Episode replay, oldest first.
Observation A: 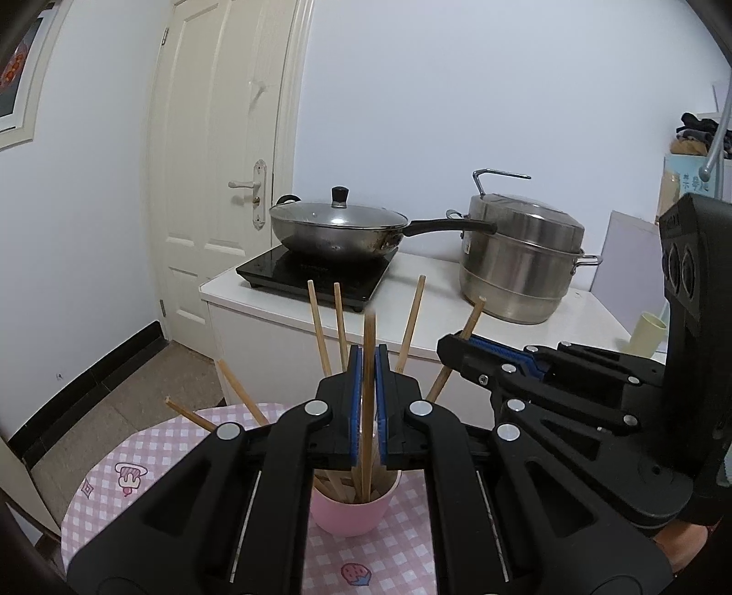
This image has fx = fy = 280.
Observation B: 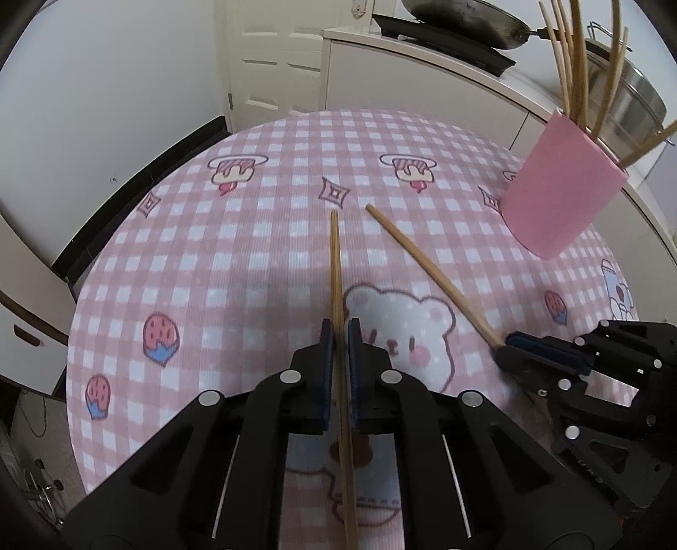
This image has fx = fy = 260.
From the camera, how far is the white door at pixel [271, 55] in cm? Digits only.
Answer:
91.2
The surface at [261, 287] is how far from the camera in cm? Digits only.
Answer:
14.3
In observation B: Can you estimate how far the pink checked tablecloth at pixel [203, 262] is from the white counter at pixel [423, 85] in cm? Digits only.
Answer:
43.8
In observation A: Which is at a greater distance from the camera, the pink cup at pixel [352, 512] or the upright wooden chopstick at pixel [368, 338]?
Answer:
pink cup
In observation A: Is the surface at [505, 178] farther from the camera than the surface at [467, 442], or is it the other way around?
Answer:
surface at [505, 178]
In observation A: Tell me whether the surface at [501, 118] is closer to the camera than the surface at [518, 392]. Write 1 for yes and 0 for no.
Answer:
0
